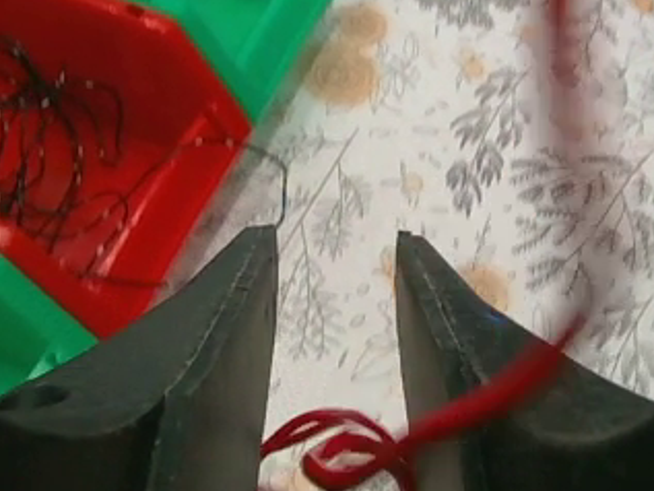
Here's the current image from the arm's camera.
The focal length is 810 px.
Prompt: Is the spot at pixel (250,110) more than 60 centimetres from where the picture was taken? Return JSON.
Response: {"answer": false}

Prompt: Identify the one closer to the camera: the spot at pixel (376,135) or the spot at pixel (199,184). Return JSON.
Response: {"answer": "spot at pixel (199,184)"}

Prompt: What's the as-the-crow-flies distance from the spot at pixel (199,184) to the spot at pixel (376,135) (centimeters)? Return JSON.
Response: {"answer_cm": 11.1}

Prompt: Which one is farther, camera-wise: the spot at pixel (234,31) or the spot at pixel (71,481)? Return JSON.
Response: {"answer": "spot at pixel (234,31)"}

